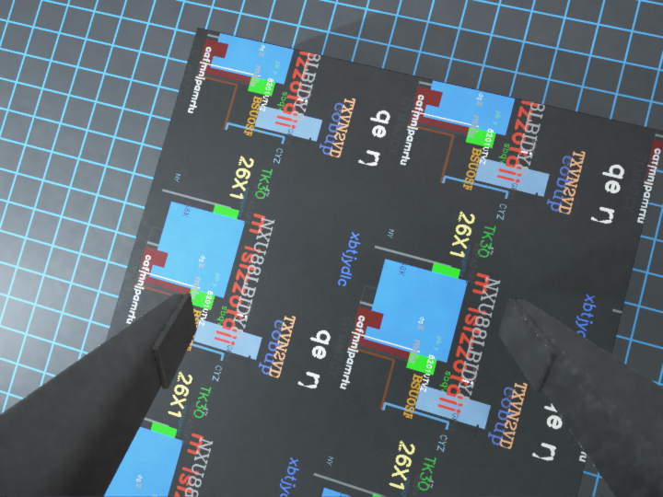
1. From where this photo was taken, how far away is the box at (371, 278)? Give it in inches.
6.3 in
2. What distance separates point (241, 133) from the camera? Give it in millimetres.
169 mm
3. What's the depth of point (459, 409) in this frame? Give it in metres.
0.155 m
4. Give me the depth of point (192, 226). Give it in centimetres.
16.8 cm
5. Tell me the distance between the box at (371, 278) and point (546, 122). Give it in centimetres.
10.1 cm
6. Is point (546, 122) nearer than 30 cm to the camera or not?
Yes
